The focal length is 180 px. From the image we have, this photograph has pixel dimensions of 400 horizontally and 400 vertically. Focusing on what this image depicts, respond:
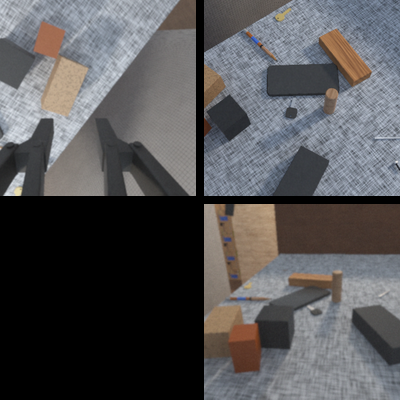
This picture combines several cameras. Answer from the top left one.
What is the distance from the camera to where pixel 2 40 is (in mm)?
235

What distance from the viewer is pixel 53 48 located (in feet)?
0.86

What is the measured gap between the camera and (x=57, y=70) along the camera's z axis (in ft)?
0.92

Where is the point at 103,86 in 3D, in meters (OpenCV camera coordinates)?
(0.010, -0.024, 0.371)

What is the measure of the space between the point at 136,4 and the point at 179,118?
40.0 centimetres

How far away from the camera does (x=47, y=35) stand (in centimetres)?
25.3

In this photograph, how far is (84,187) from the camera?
75.0 centimetres

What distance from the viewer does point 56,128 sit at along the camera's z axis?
367 millimetres

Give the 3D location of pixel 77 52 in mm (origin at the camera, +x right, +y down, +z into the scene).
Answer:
(-39, -86, 330)

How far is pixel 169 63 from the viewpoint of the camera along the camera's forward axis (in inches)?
30.71

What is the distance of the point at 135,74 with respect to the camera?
92.1 cm

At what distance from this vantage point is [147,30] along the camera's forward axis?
1.194 ft

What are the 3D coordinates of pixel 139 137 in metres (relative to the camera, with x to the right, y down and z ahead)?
(0.151, 0.144, 0.678)
